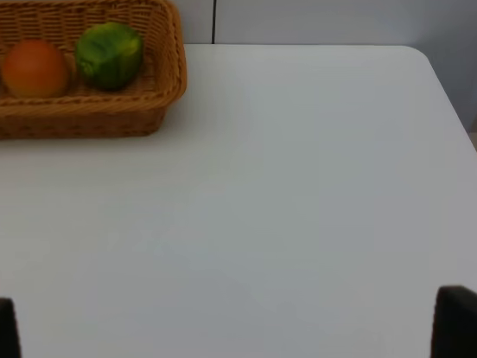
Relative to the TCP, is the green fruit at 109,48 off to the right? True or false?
False.
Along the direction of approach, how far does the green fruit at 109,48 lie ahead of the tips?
Roughly 42.9 cm ahead of the tips.
